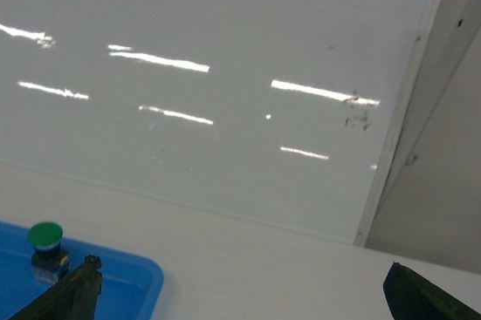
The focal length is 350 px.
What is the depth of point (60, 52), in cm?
58.6
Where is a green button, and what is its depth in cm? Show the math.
Location: (45, 234)
Edges: (27, 234), (62, 234)
Size in pixels = 62 - 27 = 35 px
Physical size ≈ 3.8 cm
Distance from the camera = focal length × physical size / size in pixels = 350 × 3.8 / 35 = 38.0 cm
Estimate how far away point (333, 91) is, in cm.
55.7
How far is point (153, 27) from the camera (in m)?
0.558
